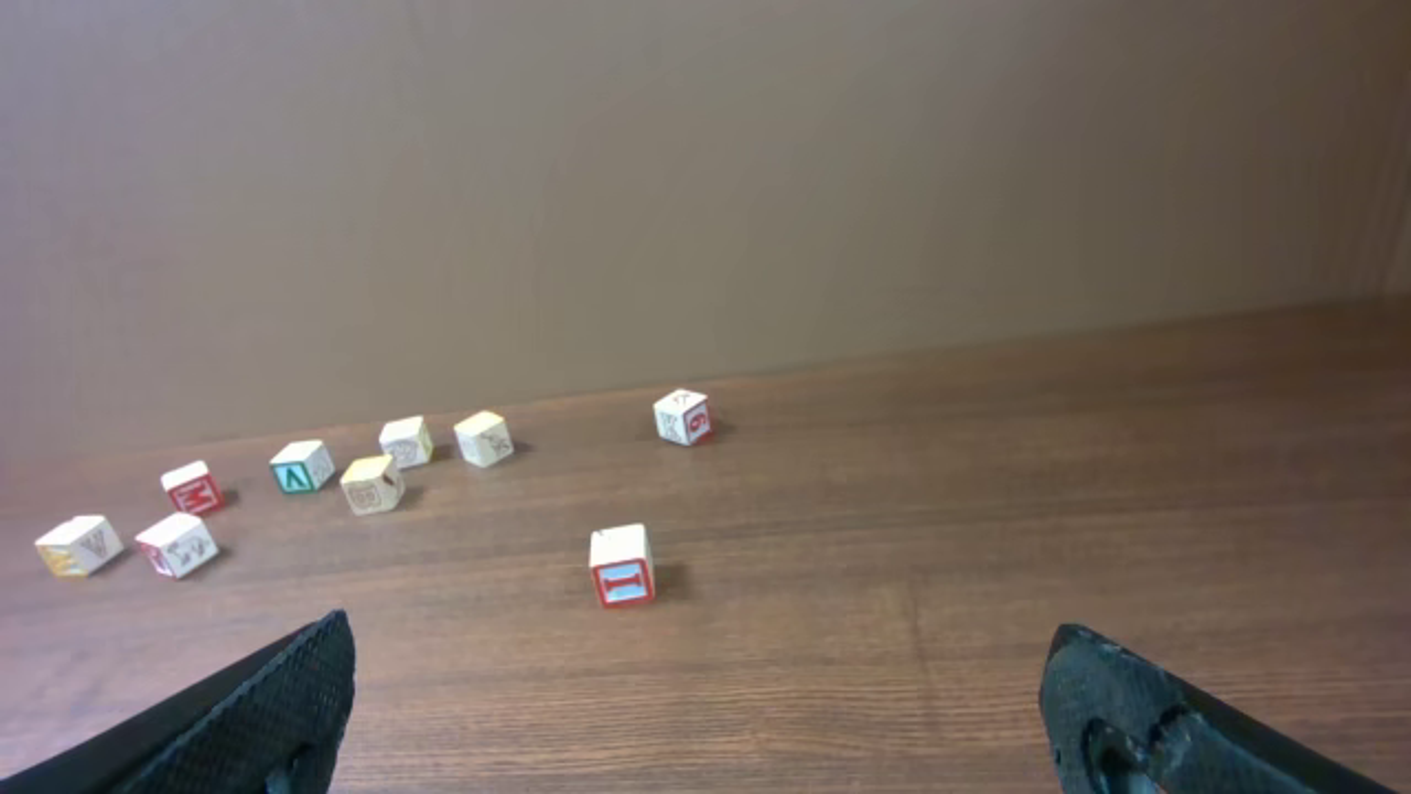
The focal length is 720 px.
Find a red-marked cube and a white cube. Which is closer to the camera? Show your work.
Red-marked cube: pixel (620, 552), depth ≈ 38.3 cm
White cube: pixel (80, 543), depth ≈ 49.4 cm
Compare the depths: 38.3 < 49.4
Answer: red-marked cube
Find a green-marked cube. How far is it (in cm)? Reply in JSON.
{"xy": [300, 466], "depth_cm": 55.1}
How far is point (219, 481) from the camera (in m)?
0.60
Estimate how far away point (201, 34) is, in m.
0.53
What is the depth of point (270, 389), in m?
0.66
